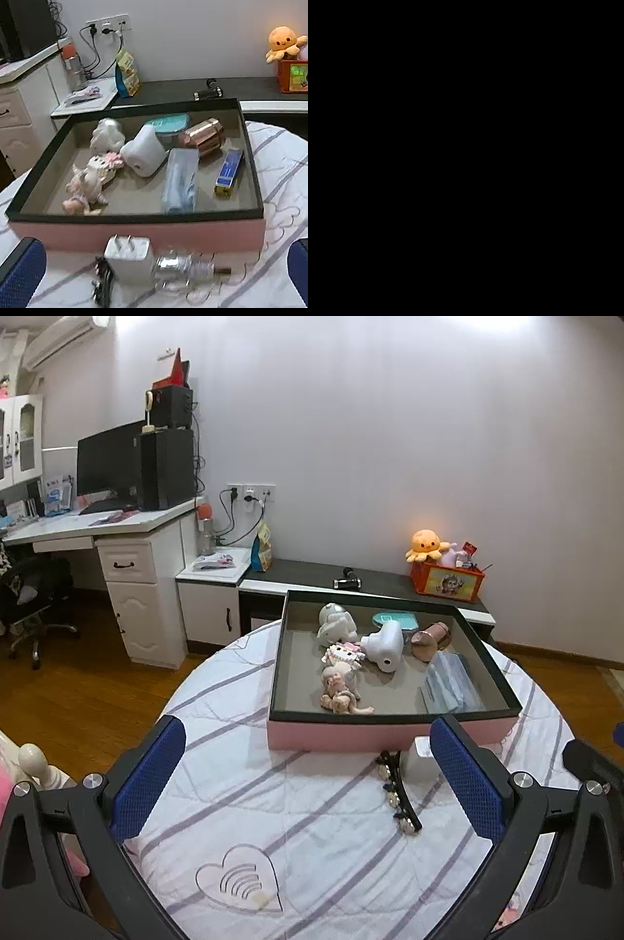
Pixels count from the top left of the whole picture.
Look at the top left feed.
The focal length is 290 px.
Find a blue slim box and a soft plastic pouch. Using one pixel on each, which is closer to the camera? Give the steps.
Blue slim box: at (229, 171), depth ≈ 34.9 cm
Soft plastic pouch: at (181, 187), depth ≈ 27.7 cm
Depths: 27.7 < 34.9
Closer: soft plastic pouch
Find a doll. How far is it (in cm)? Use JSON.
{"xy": [84, 189], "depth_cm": 33.9}
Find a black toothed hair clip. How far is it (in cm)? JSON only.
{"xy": [101, 300], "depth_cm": 24.7}
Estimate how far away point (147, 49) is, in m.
1.443
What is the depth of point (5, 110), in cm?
118.5
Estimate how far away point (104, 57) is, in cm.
150.0
